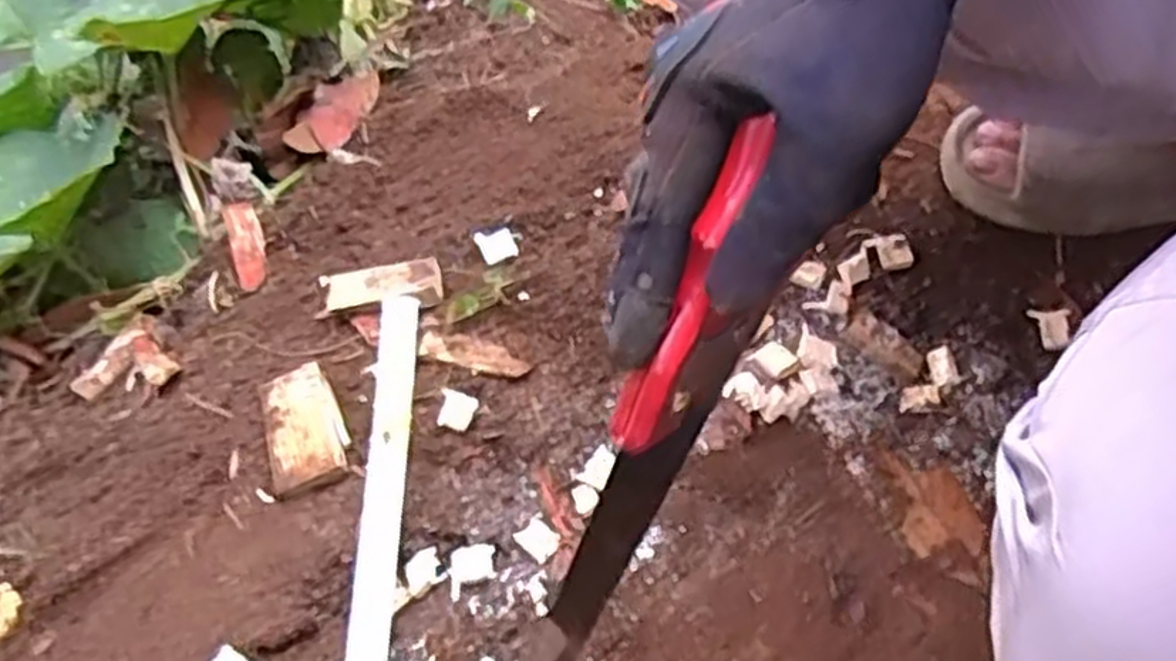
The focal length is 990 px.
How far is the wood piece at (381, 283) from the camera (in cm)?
77.3
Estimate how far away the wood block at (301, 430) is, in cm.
70.8
